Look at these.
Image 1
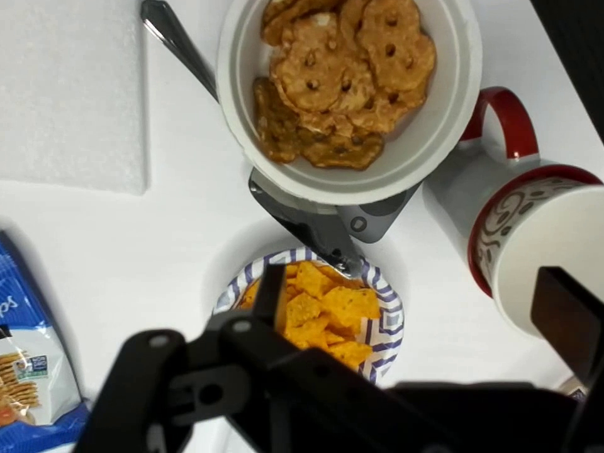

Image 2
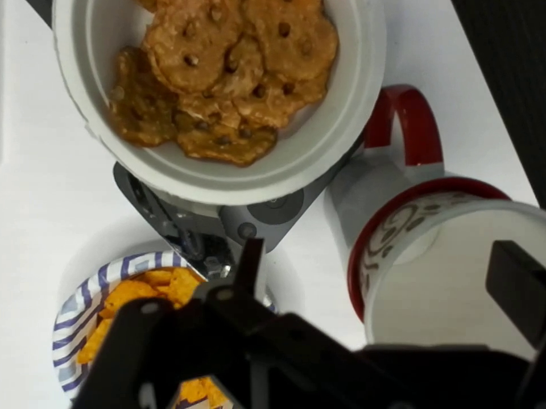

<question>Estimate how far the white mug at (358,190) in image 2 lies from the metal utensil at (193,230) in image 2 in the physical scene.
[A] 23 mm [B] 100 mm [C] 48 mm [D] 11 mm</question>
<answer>B</answer>
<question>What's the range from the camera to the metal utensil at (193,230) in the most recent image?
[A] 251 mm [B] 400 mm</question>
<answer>A</answer>
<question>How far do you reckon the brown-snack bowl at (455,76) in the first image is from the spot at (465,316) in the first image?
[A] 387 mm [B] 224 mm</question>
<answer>B</answer>
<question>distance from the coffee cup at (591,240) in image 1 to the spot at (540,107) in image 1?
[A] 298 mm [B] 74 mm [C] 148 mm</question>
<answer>C</answer>
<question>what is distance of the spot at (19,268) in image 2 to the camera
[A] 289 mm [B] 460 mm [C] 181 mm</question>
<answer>A</answer>
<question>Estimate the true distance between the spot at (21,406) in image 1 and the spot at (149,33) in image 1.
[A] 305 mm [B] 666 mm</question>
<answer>A</answer>
